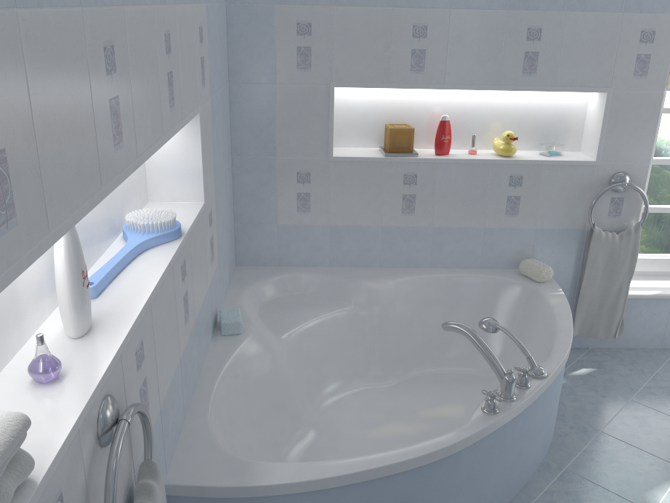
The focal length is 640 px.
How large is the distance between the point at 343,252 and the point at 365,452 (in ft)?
3.34

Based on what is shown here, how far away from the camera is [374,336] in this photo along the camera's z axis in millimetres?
3019

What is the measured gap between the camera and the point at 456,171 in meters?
3.05

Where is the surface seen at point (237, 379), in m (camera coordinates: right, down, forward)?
(-0.35, 0.47, 2.36)

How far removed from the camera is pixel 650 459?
258 cm

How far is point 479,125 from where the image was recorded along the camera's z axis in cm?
316

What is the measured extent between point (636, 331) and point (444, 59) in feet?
5.78

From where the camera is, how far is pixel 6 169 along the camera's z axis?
86 cm

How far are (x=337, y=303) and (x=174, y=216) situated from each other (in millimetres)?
1239

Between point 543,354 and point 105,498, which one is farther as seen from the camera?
point 543,354

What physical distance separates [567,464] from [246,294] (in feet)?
4.99

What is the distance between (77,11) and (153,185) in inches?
47.1

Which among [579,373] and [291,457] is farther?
[579,373]

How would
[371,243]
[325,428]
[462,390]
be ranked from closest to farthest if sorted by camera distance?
[325,428] < [462,390] < [371,243]

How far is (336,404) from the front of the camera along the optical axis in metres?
2.85

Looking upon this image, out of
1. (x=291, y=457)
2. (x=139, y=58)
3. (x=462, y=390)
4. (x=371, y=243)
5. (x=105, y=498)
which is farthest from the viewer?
(x=371, y=243)

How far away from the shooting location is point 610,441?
2680 mm

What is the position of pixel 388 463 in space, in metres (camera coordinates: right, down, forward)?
(0.15, 0.61, 1.86)

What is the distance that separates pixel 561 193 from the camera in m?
3.10

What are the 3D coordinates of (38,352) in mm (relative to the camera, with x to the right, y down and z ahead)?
(-544, 185, 1188)

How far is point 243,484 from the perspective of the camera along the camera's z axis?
177 cm

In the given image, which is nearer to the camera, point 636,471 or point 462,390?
point 636,471

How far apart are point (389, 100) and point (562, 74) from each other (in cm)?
80
